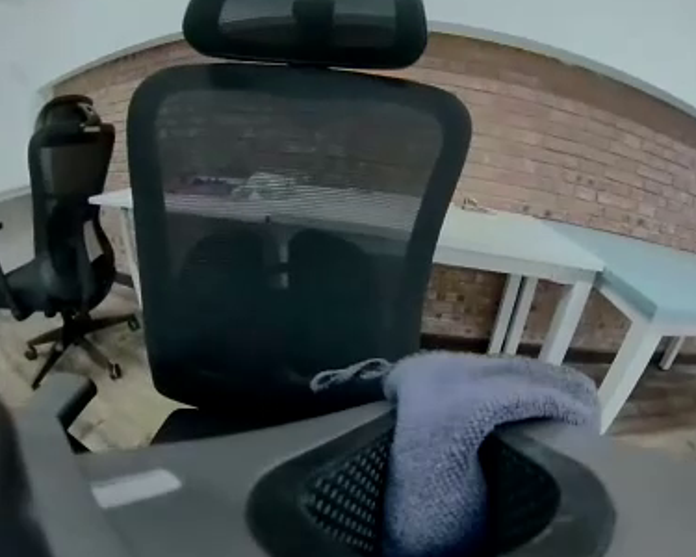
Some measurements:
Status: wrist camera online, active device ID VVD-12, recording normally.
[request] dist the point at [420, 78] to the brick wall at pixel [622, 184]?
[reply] 99.3 cm
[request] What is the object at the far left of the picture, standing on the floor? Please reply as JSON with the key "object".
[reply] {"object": "office chair"}
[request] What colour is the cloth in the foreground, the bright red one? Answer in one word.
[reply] Blue-grey
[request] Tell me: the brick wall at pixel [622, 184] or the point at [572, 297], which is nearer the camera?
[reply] the point at [572, 297]
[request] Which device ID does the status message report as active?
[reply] Device ID VVD-12
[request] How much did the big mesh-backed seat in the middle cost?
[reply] I can't tell its price from a photo.
